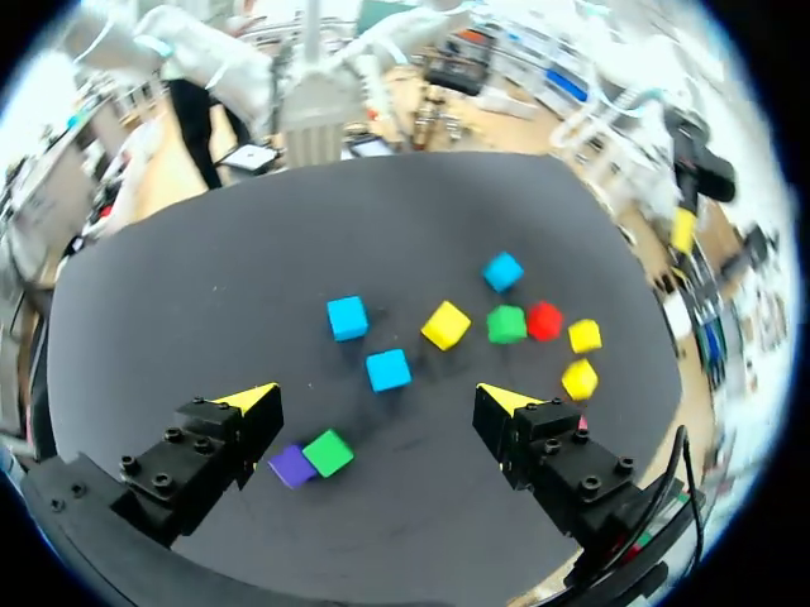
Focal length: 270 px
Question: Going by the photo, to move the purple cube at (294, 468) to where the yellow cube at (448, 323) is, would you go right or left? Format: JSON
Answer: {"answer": "right"}

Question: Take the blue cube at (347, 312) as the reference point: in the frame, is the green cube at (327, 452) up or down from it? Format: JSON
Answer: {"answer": "down"}

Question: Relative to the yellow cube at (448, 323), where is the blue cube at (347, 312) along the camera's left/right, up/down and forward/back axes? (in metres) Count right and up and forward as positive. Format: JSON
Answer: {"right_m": -0.093, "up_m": 0.010, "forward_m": -0.011}

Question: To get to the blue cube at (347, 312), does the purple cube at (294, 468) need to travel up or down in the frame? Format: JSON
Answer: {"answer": "up"}

